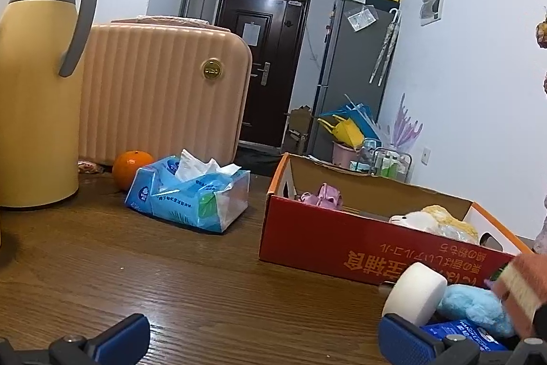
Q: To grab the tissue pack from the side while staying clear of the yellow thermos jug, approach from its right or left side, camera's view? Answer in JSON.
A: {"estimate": "right"}
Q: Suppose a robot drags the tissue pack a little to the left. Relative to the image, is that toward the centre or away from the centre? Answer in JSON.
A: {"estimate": "away from the centre"}
